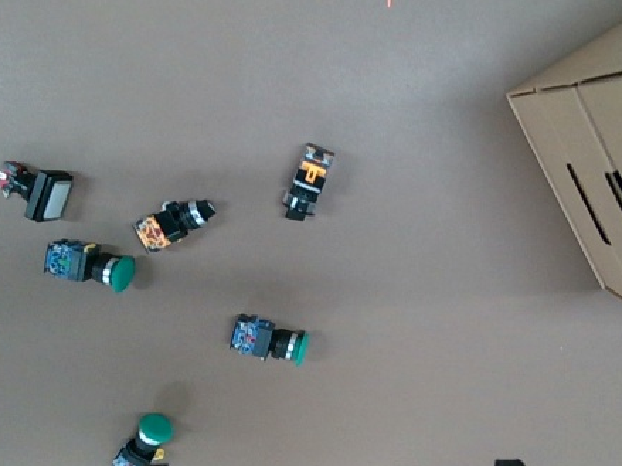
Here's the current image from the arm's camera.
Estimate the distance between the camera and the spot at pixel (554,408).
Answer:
0.604 m
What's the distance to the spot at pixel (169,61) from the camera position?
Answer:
0.561 m
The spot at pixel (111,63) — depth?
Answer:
0.564 m
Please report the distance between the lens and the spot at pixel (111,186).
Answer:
0.586 m
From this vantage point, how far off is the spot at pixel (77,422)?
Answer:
0.638 m
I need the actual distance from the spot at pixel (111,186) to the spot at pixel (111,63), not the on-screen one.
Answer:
0.119 m
